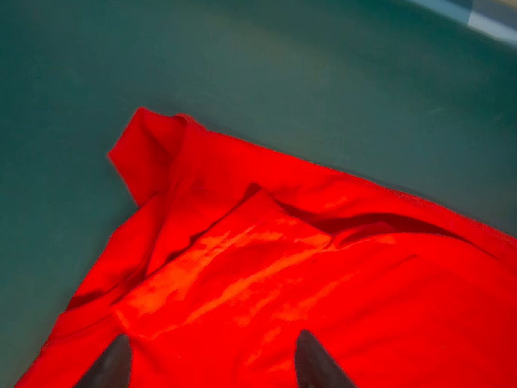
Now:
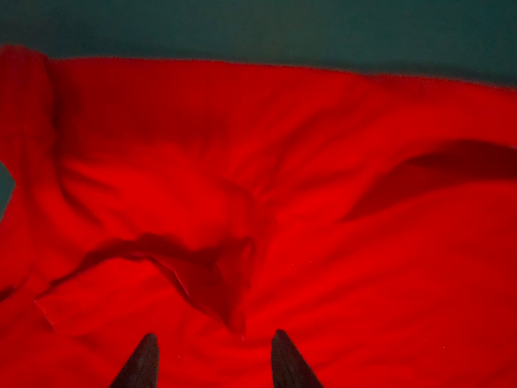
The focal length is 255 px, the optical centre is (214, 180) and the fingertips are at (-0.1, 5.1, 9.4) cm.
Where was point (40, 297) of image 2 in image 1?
[118, 300]
